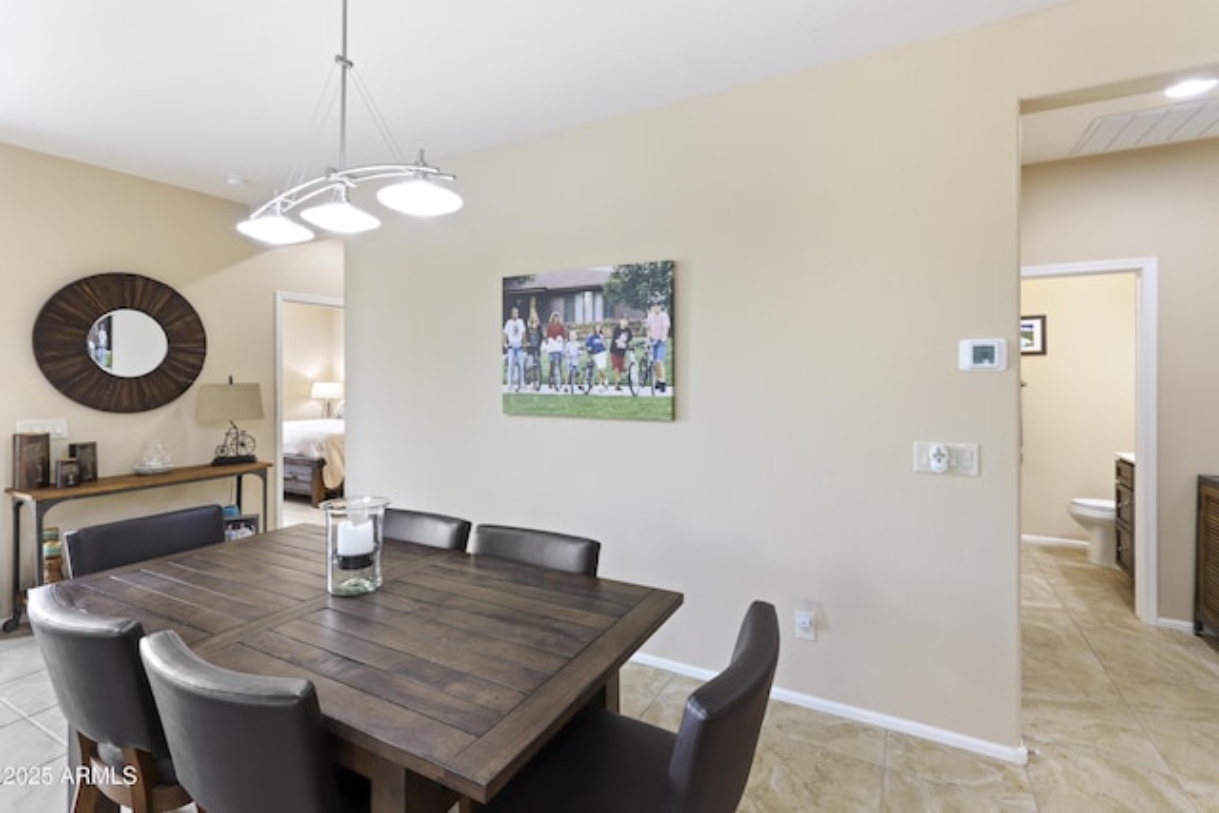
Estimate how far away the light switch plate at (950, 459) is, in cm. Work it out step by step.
Opposite edges: (913, 457), (979, 460)
Actual size ≈ 25.4 cm
Apparent size = sqrt((979 - 913)^2 + (460 - 457)^2) = 66 px
Focal length ≈ 570 px
Depth = focal length * actual size / apparent size = 570 * 25.4 / 66 = 219.4 cm
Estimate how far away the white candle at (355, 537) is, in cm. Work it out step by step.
Opposite edges: (336, 537), (375, 537)
Actual size ≈ 11.7 cm
Apparent size = 375 - 336 = 39 px
Depth = focal length * actual size / apparent size = 570 * 11.7 / 39 = 171.0 cm
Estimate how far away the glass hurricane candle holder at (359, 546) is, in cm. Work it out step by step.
Opposite edges: (354, 498), (359, 595)
Actual size ≈ 29.3 cm
Apparent size = sqrt((359 - 354)^2 + (595 - 498)^2) = 97 px
Depth = focal length * actual size / apparent size = 570 * 29.3 / 97 = 172.2 cm
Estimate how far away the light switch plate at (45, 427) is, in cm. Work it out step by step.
Opposite edges: (15, 428), (68, 428)
Actual size ≈ 31.2 cm
Apparent size = 68 - 15 = 53 px
Depth = focal length * actual size / apparent size = 570 * 31.2 / 53 = 335.5 cm
